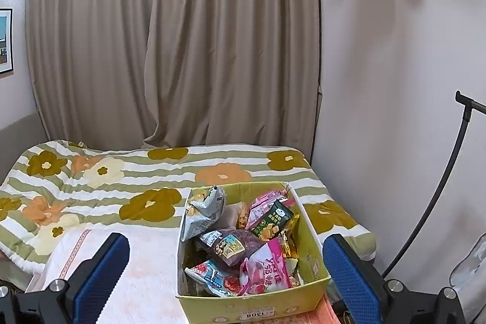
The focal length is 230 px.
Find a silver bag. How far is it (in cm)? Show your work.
Location: (203, 214)
Edge pixels: (197, 235), (211, 187)
Size in pixels = sqrt((211 - 197)^2 + (235 - 187)^2) = 50 px
Physical size: about 9.8 cm
Distance from the camera = focal length * physical size / size in pixels = 230 * 9.8 / 50 = 45.1 cm
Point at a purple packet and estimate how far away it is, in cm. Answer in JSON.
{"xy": [232, 245], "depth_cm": 37.2}
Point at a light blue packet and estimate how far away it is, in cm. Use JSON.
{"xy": [214, 278], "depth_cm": 37.6}
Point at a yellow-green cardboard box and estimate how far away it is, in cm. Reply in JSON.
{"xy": [254, 307], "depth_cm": 31.5}
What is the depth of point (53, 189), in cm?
103.7
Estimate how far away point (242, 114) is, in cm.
156.6
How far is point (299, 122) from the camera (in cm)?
156.1
